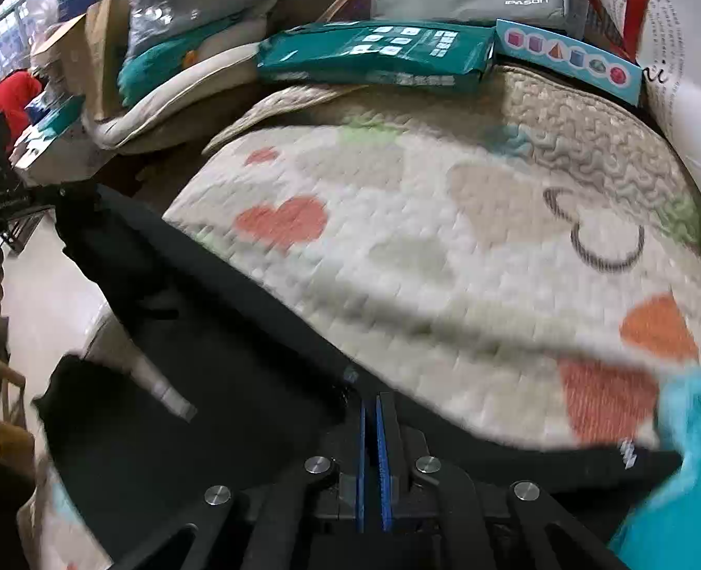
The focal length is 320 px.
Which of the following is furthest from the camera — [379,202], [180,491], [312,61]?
[312,61]

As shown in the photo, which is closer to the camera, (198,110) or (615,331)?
(615,331)

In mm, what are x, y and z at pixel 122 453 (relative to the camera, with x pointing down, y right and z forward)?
(124, -180, 174)

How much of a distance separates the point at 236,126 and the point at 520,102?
373mm

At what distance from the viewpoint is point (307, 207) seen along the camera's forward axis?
0.927ft

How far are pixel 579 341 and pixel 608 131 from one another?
27.3cm

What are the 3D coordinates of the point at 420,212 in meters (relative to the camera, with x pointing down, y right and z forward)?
(-0.062, 0.058, 0.260)

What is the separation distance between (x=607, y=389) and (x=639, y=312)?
8.1cm

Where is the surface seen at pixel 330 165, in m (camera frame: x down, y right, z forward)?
(-0.124, -0.021, 0.315)

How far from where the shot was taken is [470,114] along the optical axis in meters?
0.313

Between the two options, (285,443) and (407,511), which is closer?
(407,511)

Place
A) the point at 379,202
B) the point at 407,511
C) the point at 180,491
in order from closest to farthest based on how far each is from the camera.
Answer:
the point at 407,511, the point at 180,491, the point at 379,202

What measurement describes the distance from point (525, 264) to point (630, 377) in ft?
0.384

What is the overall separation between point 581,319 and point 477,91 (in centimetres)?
27.1

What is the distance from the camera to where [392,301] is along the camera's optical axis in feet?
0.667

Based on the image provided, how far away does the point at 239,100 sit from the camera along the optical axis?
41.3cm

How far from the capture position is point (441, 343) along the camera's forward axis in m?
0.199

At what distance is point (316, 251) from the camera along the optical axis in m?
0.235

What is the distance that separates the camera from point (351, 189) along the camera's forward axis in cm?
28.8

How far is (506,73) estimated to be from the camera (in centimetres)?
28.7

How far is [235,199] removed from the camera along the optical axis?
1.006 ft

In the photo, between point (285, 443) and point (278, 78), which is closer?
point (285, 443)

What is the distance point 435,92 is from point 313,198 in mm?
190
